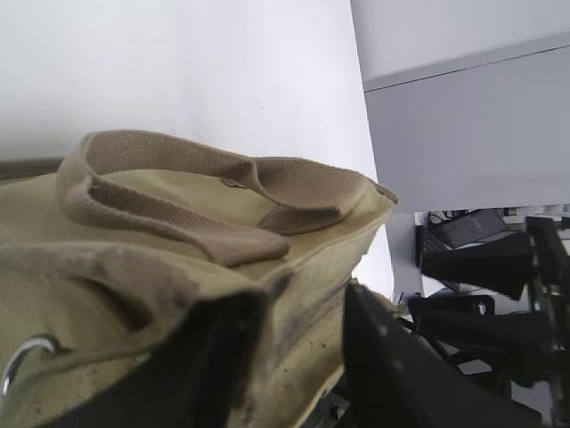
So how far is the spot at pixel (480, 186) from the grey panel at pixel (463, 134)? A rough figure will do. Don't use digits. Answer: Ninety-nine millimetres
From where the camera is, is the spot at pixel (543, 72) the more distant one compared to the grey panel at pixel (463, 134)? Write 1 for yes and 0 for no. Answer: 0
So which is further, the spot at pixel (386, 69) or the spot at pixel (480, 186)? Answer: The spot at pixel (480, 186)
